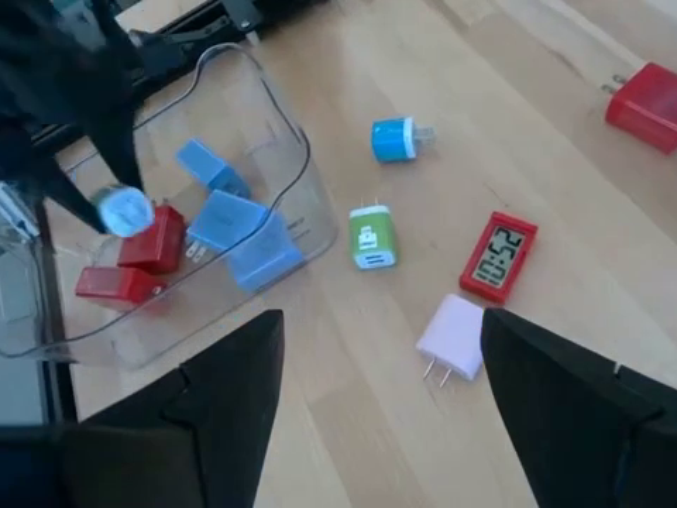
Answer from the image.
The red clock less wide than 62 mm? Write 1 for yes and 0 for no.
1
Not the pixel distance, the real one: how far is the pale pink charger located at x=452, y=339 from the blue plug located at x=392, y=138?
Roughly 175 mm
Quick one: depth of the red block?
Roughly 331 mm
